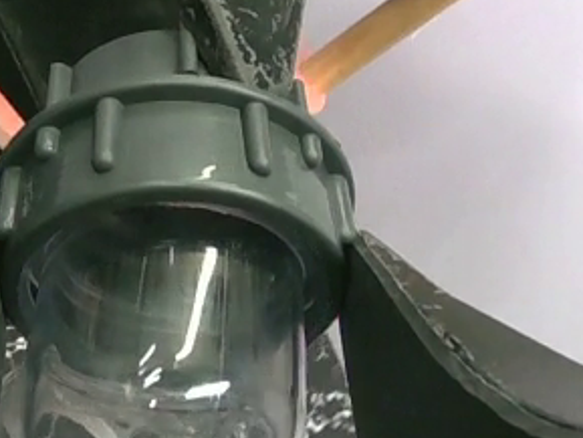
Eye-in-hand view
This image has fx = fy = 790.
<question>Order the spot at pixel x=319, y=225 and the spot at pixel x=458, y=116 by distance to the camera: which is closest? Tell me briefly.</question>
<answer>The spot at pixel x=319, y=225.</answer>
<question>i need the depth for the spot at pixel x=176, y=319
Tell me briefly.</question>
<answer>Close to 12.0 cm.</answer>
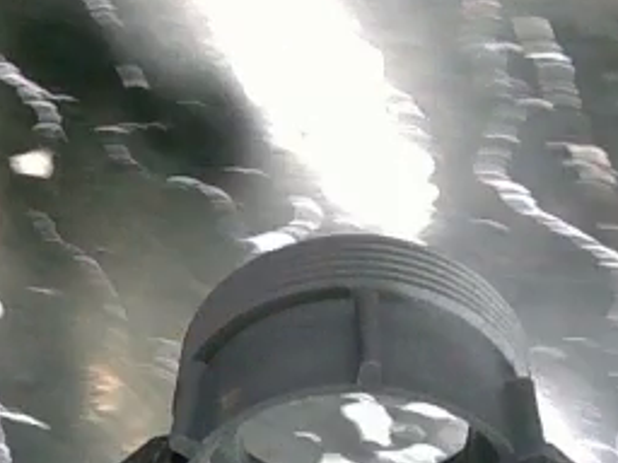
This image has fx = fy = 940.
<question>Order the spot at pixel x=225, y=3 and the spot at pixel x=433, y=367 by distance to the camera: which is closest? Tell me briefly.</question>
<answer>The spot at pixel x=433, y=367.</answer>
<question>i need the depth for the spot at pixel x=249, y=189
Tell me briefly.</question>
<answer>Close to 22.0 cm.</answer>
